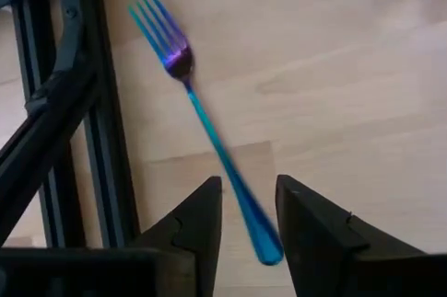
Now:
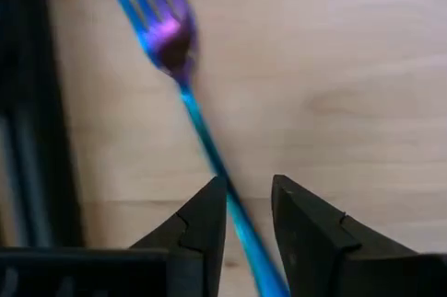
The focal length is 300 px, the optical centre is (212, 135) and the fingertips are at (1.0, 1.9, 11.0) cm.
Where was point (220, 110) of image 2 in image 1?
[210, 99]
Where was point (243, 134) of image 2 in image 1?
[224, 112]
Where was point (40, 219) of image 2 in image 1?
[110, 184]
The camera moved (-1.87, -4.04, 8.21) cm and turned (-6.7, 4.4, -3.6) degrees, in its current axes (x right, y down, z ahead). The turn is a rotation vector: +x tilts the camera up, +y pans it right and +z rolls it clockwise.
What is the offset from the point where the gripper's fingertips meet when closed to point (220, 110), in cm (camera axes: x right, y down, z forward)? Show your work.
Same point in image 1: (210, 99)
Lens distortion: small
Corrected for the turn = (210, 99) rotated by (6.7, -4.4, 3.6) degrees = (190, 62)
Disparity in y = 62 − 110 = -48 px
Pixels from centre = 62 − 135 = -73 px
Depth = (focal length × move down − pixels from centre × move ahead) ÷ disparity = (300 × (-4.04) − (-73) × 8.21) ÷ (-48) = (-1212 − (-599.33)) ÷ (-48) = -612.67 ÷ (-48) = 12.8 cm
Right of the camera = (x − centre x) × depth ÷ focal length = (220 − 212) × 12.8 ÷ 300 = 0.3 cm
Down from the camera = (y − centre y) × depth ÷ focal length = (110 − 135) × 12.8 ÷ 300 = -1.1 cm
Offset = (right, down, depth) − fingertips = (0.3, -1.1, 12.8) − (1.0, 1.9, 11.0) = (-0.7, -3.0, 1.8) cm
Between the fingers? no
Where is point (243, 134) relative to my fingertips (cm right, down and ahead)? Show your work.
Same point in image 1: (224, 112)
Lens distortion: small
Corrected for the turn = (224, 112) rotated by (6.7, -4.4, 3.6) degrees = (204, 76)
Disparity in y = 76 − 134 = -58 px
Pixels from centre = 76 − 135 = -59 px
Depth = (focal length × move down − pixels from centre × move ahead) ÷ disparity = (300 × (-4.04) − (-59) × 8.21) ÷ (-58) = (-1212 − (-484.39)) ÷ (-58) = -727.61 ÷ (-58) = 12.5 cm
Right of the camera = (x − centre x) × depth ÷ focal length = (243 − 212) × 12.5 ÷ 300 = 1.3 cm
Down from the camera = (y − centre y) × depth ÷ focal length = (134 − 135) × 12.5 ÷ 300 = 0.0 cm
Offset = (right, down, depth) − fingertips = (1.3, 0.0, 12.5) − (1.0, 1.9, 11.0) = (0.3, -1.9, 1.5) cm
Between the fingers? no
